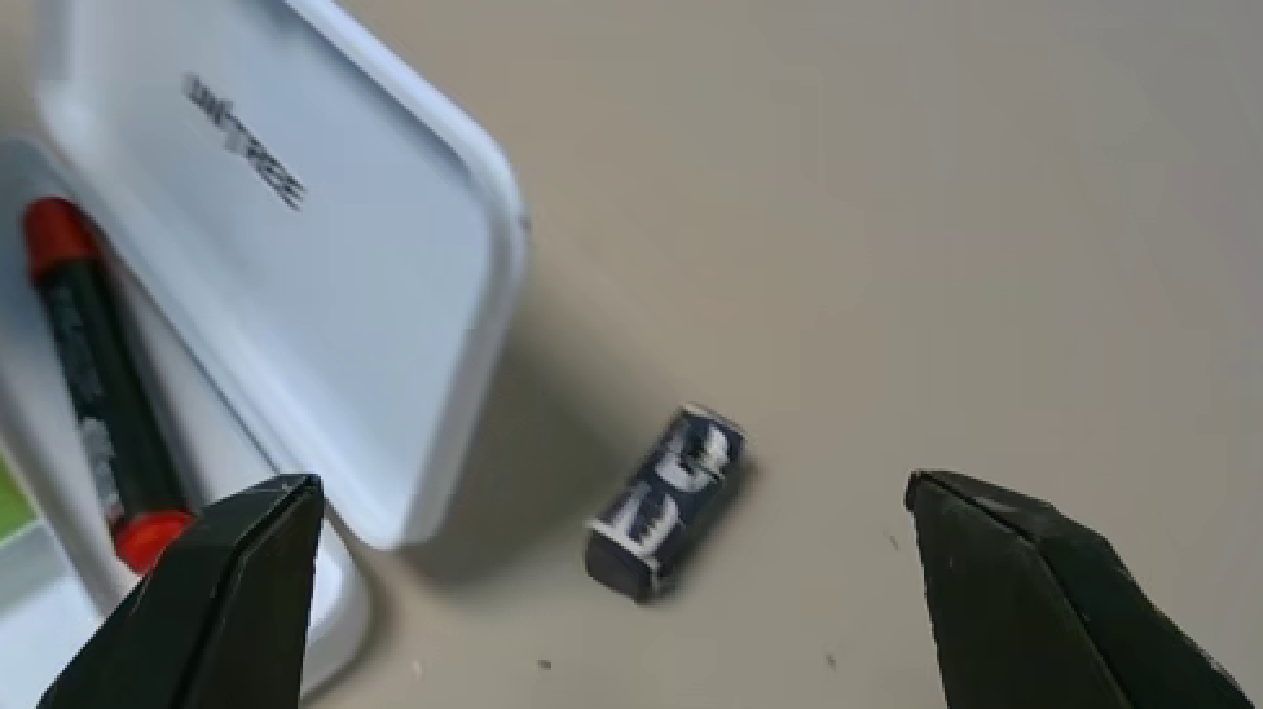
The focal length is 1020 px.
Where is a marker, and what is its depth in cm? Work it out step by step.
Pixel: (141, 490)
Edge pixels: (72, 394), (138, 372)
Apparent size = sqrt((138 - 72)^2 + (394 - 372)^2) = 70 px
True size ≈ 1.6 cm
Distance from the camera = focal length * true size / apparent size = 1020 * 1.6 / 70 = 23.3 cm
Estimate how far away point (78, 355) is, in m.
0.245
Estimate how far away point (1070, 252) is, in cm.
26.2
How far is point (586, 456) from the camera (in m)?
0.237
